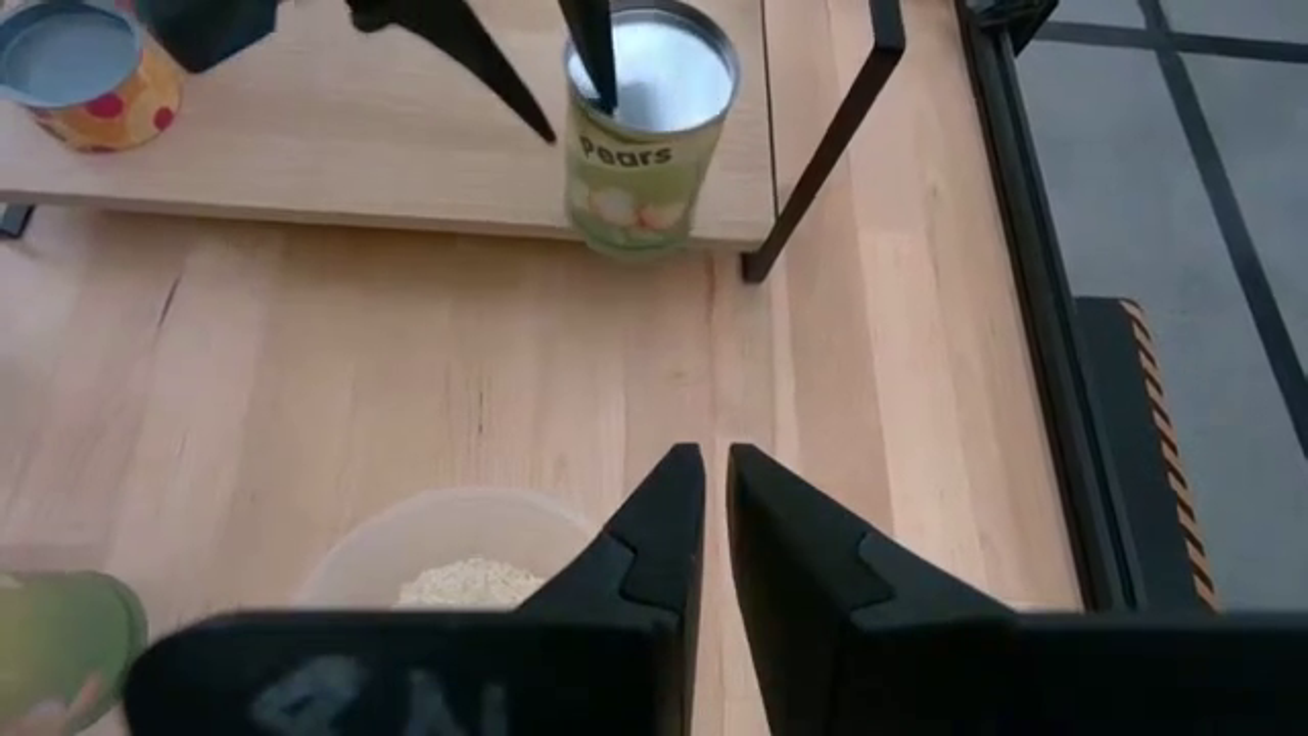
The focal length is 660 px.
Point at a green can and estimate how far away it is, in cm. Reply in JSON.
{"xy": [638, 152], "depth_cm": 25.7}
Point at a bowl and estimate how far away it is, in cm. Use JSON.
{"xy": [452, 524], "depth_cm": 29.1}
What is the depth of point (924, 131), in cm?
44.3
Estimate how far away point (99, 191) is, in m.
0.31
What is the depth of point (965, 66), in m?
0.47
